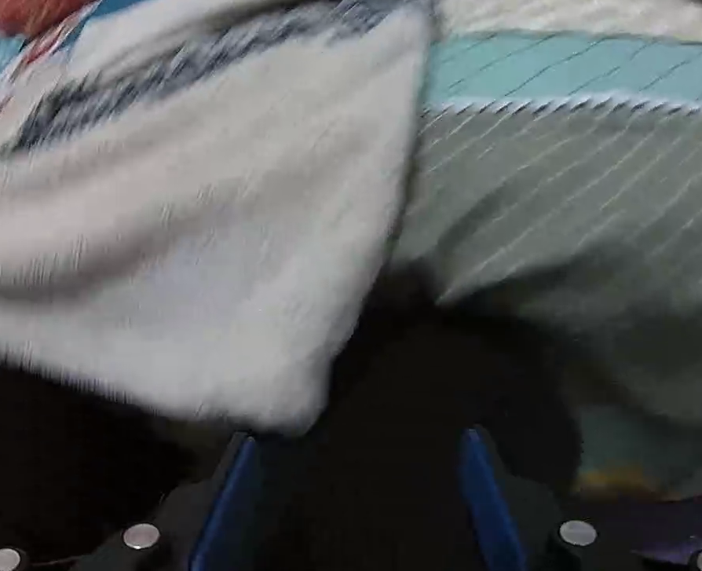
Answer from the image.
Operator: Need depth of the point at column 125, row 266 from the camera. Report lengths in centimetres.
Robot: The point at column 125, row 266 sits about 20.7 centimetres away.
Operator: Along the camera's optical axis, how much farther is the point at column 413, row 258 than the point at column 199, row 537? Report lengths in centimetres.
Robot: 12.8 centimetres, approximately.
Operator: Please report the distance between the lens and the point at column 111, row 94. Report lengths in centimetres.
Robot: Around 35.8 centimetres.
